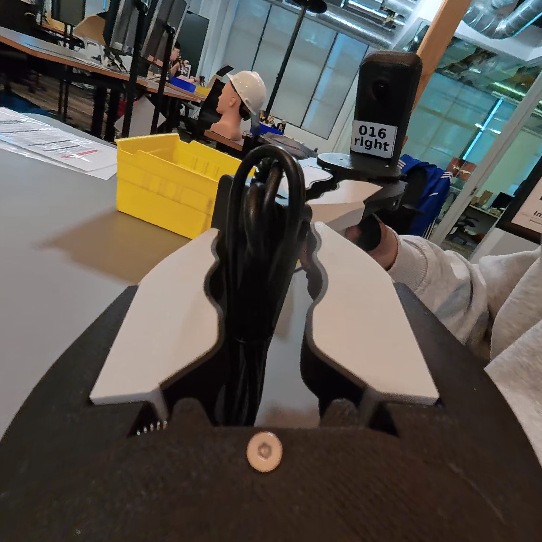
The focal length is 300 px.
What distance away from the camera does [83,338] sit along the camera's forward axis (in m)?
0.077

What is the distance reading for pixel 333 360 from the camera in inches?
2.80

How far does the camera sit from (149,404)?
0.211 ft

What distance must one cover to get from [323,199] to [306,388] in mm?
191

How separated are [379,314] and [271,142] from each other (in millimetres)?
1715

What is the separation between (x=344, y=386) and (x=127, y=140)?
0.450 m

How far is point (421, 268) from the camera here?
0.325 meters

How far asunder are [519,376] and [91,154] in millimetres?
743

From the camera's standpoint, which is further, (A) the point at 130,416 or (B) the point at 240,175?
(B) the point at 240,175

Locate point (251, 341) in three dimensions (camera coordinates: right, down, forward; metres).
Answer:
(-0.008, 0.028, 0.123)

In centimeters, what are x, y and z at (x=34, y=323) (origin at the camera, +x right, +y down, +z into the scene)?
(-18.9, 4.0, 24.2)

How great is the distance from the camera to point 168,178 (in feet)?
1.302

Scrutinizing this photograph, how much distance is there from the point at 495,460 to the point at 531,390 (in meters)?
0.246

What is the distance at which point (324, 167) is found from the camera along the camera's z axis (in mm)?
246

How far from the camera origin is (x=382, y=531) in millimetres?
45

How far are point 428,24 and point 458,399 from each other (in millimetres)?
5062

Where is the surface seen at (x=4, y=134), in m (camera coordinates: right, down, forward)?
(-0.482, -0.251, 0.519)

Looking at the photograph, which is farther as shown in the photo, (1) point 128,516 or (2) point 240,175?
(2) point 240,175

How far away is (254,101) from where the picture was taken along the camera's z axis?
163.0 cm

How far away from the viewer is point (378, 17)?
4.636 meters
